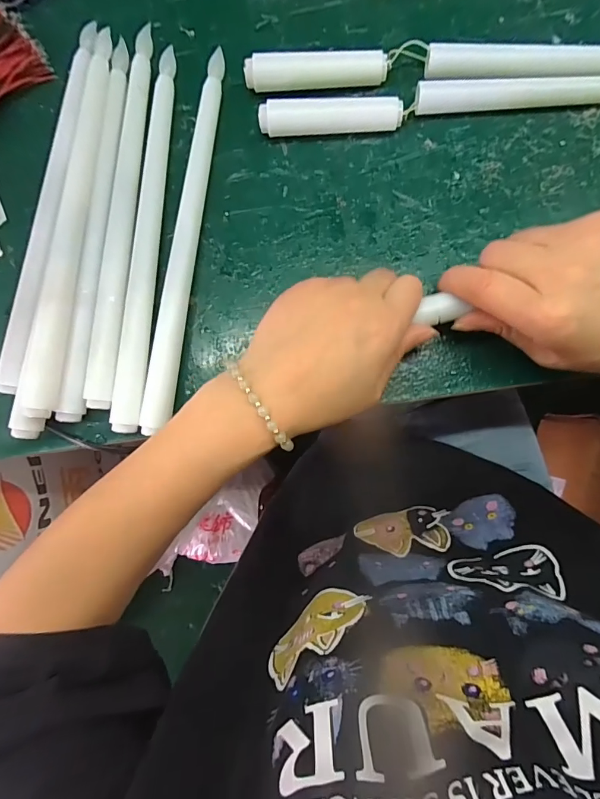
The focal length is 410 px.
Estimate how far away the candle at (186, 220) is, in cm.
26.9
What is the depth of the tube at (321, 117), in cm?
26.0
